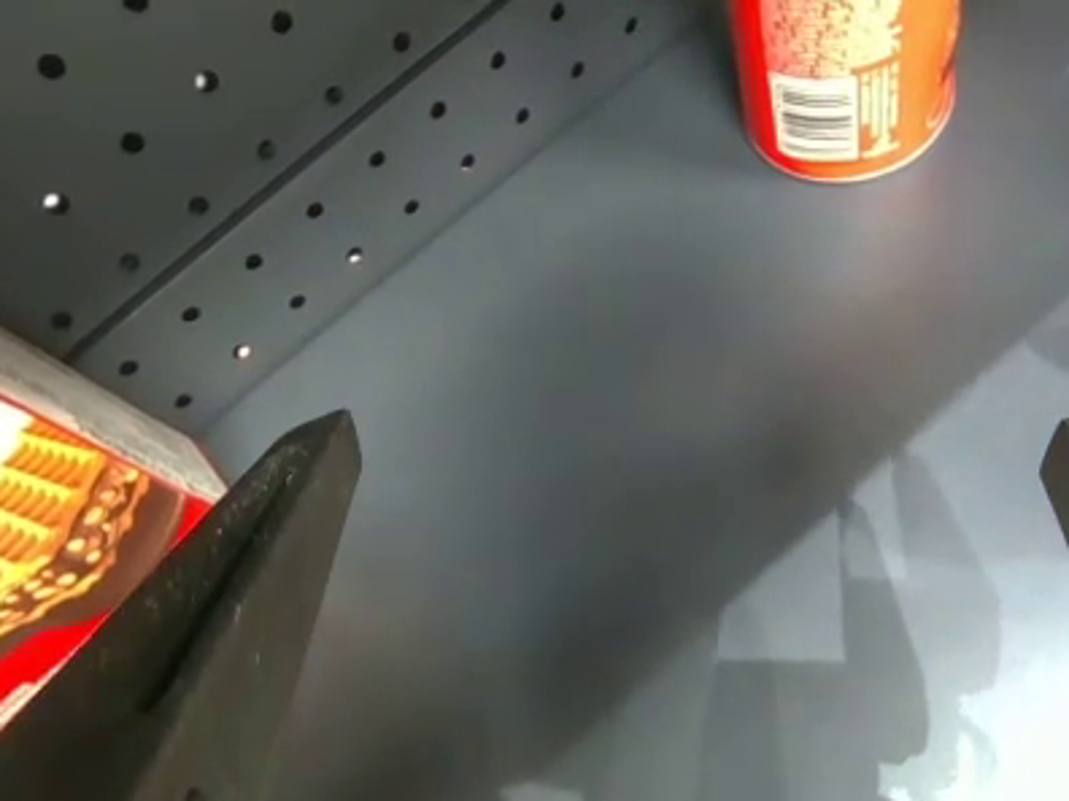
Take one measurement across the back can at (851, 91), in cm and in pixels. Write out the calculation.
True size ≈ 6.4 cm
Opposite edges: (738, 91), (954, 91)
Size in the image = 954 - 738 = 216 px
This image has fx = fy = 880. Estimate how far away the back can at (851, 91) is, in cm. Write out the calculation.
Distance = focal length * true size / size in the image = 880 * 6.4 / 216 = 26.1 cm
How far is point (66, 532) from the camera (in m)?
0.226
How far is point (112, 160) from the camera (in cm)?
22.3
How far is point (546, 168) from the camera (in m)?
0.306
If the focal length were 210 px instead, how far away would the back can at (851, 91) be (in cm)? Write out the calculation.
Distance = focal length * true size / size in the image = 210 * 6.4 / 216 = 6.2 cm
